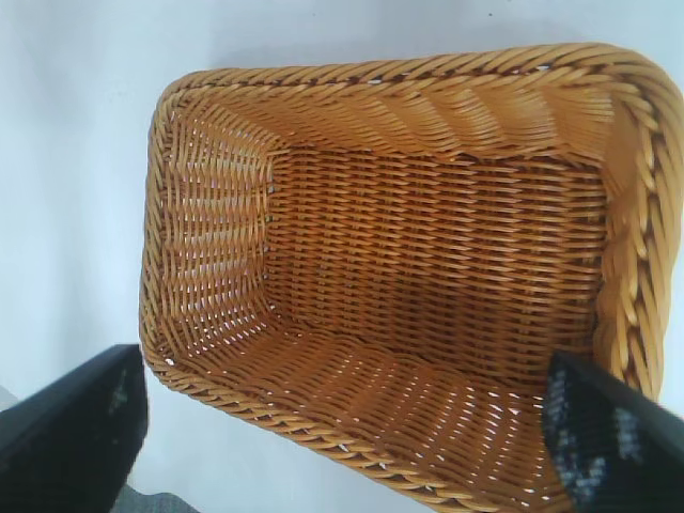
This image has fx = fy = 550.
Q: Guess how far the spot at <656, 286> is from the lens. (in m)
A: Approximately 0.176 m
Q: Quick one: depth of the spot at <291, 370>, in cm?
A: Approximately 31.7 cm
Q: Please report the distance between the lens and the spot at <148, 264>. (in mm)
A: Approximately 329 mm
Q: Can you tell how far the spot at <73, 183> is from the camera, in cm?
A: Approximately 52.4 cm
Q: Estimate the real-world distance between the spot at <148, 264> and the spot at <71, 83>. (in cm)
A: Approximately 28.4 cm
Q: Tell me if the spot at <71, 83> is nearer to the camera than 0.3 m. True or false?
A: False
